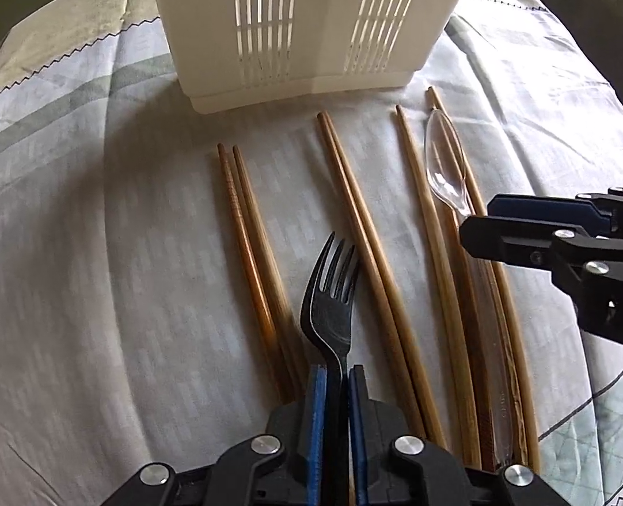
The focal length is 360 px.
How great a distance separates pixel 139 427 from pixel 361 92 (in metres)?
0.211

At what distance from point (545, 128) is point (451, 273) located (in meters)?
0.149

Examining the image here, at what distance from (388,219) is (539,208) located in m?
0.073

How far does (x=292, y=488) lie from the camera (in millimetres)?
66

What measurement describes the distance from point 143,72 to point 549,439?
32.8cm

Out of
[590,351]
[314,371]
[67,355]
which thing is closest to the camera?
[314,371]

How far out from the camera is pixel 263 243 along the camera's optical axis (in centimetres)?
15.9

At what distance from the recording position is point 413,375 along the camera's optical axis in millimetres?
147

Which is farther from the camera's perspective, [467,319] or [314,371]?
[467,319]

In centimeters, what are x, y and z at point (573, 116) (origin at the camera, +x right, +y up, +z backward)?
(20.9, 12.0, -21.6)

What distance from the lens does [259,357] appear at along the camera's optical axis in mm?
146

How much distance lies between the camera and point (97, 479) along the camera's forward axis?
0.394 feet

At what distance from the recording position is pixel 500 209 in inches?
5.93

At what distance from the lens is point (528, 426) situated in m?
0.141

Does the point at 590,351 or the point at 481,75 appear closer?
the point at 590,351

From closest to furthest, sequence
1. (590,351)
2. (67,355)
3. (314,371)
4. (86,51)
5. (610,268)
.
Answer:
(610,268)
(314,371)
(67,355)
(590,351)
(86,51)

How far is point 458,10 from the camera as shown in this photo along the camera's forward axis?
23.9 centimetres

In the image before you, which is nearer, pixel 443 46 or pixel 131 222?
pixel 131 222

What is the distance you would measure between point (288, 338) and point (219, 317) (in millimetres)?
31

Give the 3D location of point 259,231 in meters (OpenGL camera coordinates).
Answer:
(-0.024, 0.010, -0.160)

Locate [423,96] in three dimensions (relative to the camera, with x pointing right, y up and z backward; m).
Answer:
(0.067, 0.098, -0.197)

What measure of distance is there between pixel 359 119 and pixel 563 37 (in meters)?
0.308

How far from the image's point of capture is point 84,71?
0.189 metres
